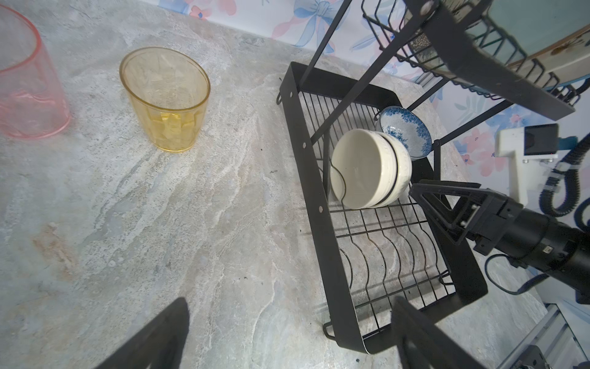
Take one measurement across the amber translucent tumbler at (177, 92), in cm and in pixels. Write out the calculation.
Real size ~ 8.2 cm
Opposite edges: (135, 111), (208, 79)
Size in the image = sqrt((208 - 135)**2 + (111 - 79)**2) = 80 px
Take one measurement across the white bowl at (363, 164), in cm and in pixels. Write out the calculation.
Real size ~ 10.7 cm
Opposite edges: (358, 208), (367, 130)
Size in the image = sqrt((367 - 358)**2 + (208 - 130)**2) = 79 px
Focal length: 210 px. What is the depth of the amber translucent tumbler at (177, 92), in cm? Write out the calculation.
Distance = focal length * real size / size in the image = 210 * 8.2 / 80 = 21.5 cm
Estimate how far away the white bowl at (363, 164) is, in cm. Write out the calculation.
Distance = focal length * real size / size in the image = 210 * 10.7 / 79 = 28.4 cm
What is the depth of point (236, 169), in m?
0.312
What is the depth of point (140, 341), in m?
0.068
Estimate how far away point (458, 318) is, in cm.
38.1
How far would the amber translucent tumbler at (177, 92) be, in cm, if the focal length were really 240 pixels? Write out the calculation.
Distance = focal length * real size / size in the image = 240 * 8.2 / 80 = 24.6 cm
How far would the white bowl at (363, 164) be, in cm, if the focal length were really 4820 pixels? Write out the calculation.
Distance = focal length * real size / size in the image = 4820 * 10.7 / 79 = 652.8 cm
